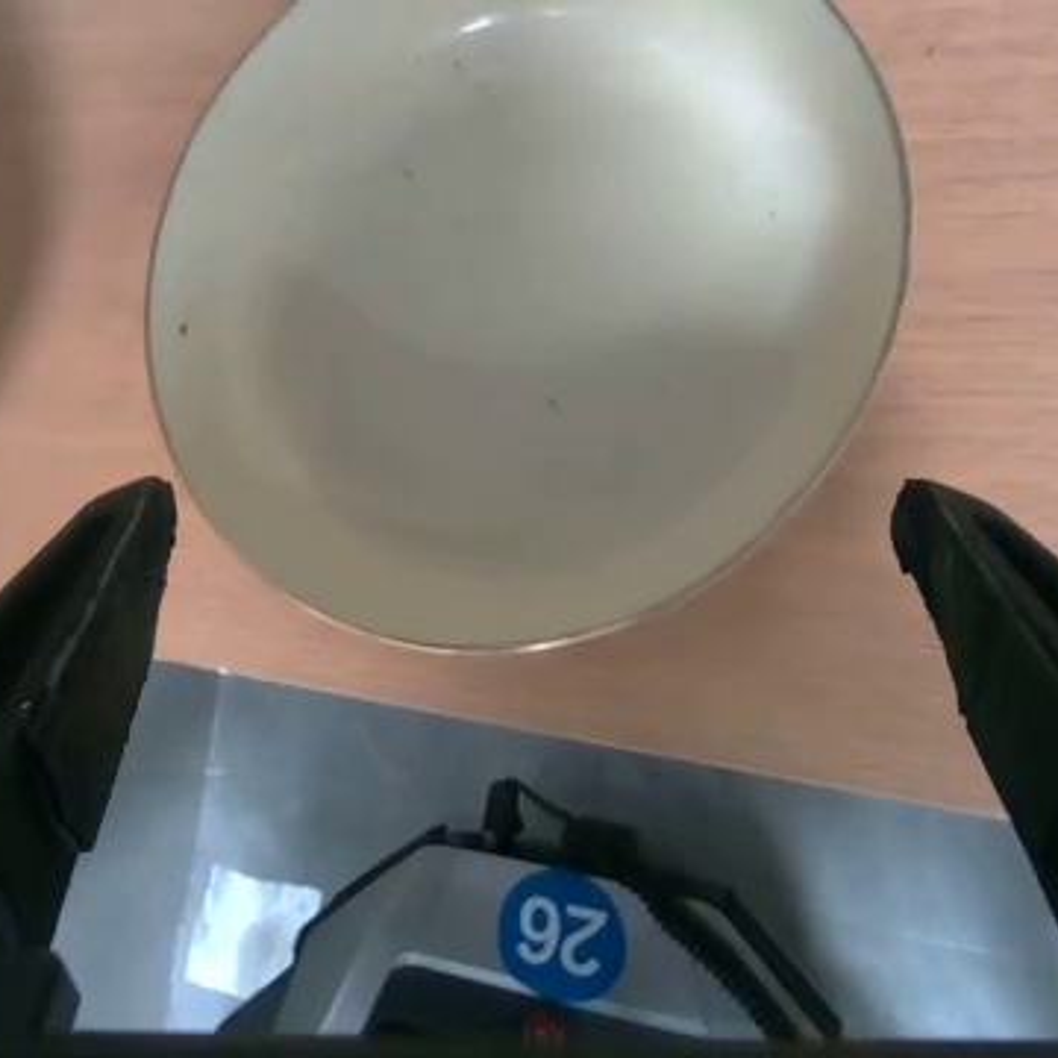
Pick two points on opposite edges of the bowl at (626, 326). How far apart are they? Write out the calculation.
Physical span ≈ 14.4 cm
Endpoints: (148, 326), (894, 326)
Span in the image = 894 - 148 = 746 px
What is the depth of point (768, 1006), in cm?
72.3
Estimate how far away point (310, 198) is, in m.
0.212
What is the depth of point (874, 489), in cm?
18.4
